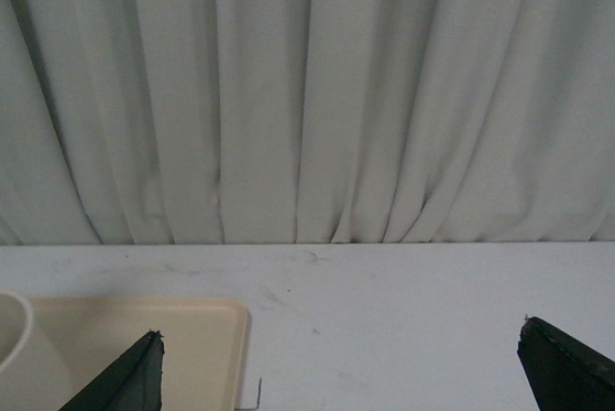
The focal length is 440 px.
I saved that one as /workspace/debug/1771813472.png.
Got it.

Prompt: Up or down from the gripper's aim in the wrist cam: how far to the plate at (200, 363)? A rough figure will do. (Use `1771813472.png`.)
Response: 260 millimetres down

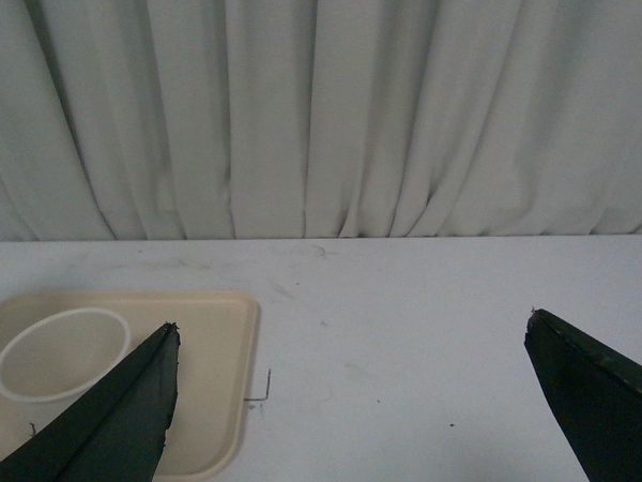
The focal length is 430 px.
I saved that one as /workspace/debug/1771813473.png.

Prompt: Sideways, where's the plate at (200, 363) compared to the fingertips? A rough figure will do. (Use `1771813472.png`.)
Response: 96 millimetres to the left

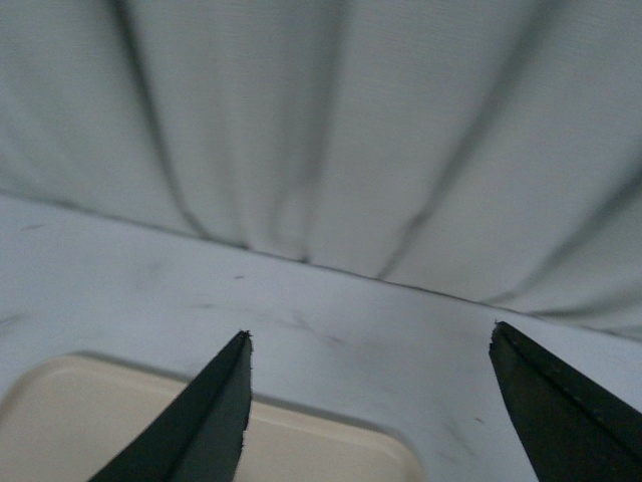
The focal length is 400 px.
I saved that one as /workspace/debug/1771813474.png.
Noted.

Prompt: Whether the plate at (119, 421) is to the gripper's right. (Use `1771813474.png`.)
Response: nope

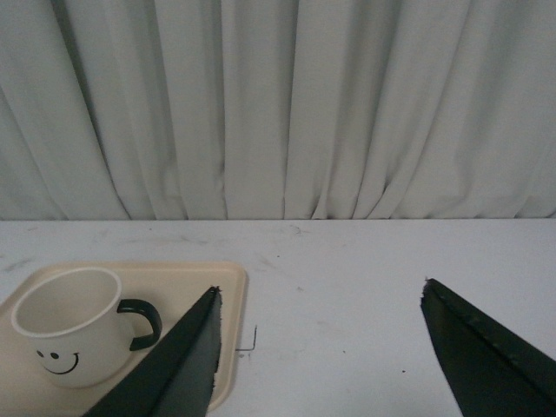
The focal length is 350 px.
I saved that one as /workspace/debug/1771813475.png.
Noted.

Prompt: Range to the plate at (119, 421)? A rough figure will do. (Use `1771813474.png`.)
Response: about 287 millimetres

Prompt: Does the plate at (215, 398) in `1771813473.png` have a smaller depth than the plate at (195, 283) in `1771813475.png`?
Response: yep

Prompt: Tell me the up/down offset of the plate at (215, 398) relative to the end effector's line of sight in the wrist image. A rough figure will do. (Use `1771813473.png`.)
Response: 259 millimetres down

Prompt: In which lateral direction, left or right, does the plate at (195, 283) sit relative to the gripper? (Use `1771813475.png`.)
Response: left

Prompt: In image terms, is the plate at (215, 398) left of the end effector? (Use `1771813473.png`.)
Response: yep

